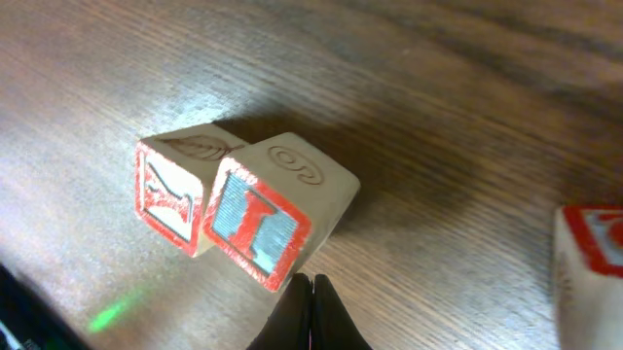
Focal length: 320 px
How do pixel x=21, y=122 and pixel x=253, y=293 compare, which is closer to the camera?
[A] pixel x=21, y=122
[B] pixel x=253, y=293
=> [B] pixel x=253, y=293
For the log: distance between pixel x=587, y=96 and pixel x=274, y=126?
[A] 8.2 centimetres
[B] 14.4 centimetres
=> [A] 8.2 centimetres
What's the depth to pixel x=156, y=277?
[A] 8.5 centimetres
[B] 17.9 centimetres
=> [B] 17.9 centimetres
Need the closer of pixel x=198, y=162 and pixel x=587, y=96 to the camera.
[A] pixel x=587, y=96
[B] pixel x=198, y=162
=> [A] pixel x=587, y=96
